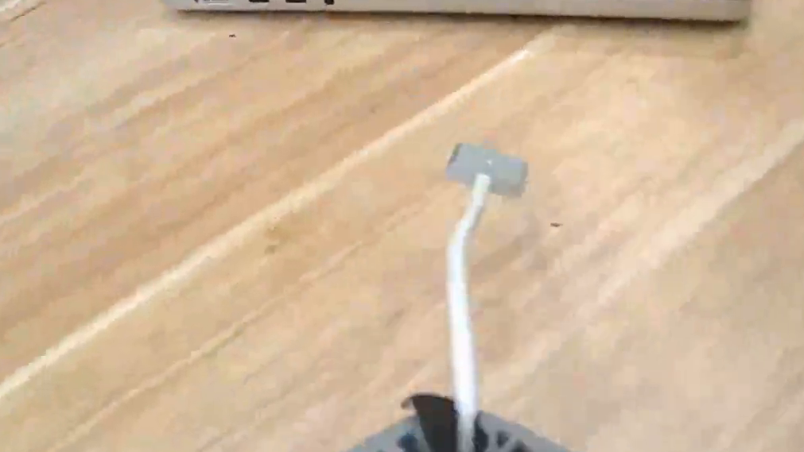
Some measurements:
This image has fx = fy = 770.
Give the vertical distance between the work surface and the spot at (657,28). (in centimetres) 0.0
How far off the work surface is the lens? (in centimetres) 16.3
